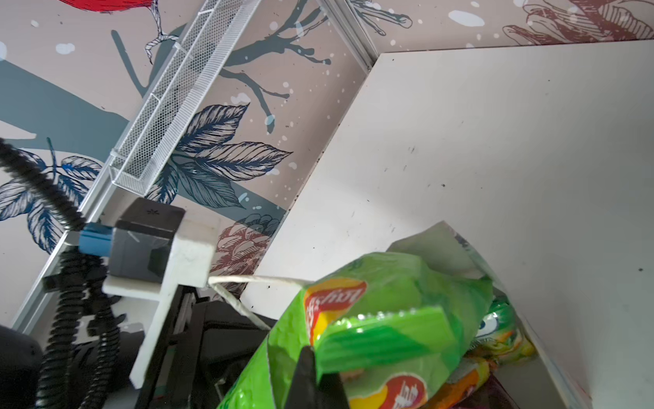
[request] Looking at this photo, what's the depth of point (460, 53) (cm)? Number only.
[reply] 54.0
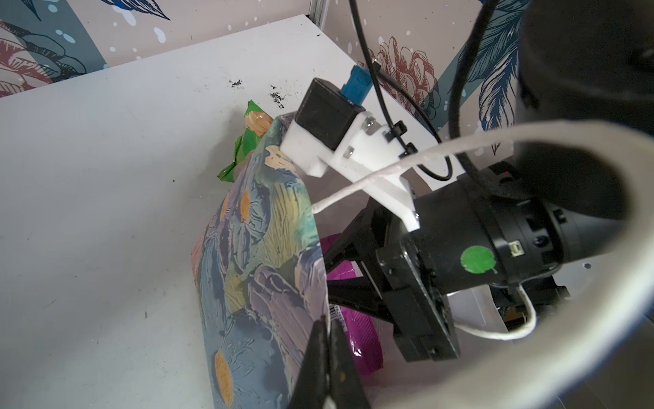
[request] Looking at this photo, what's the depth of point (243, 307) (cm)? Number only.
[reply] 14.5
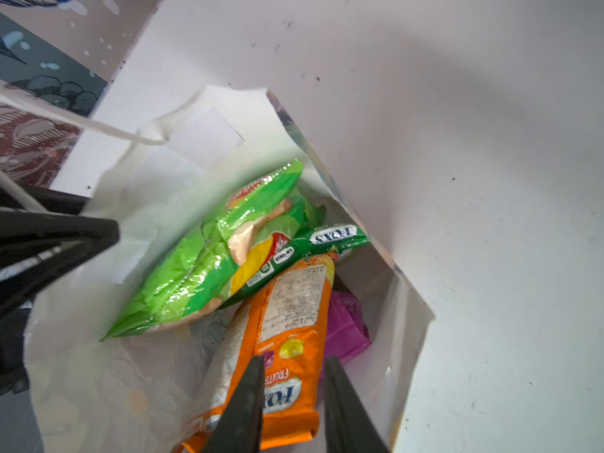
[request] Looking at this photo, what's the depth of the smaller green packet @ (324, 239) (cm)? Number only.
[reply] 22.0
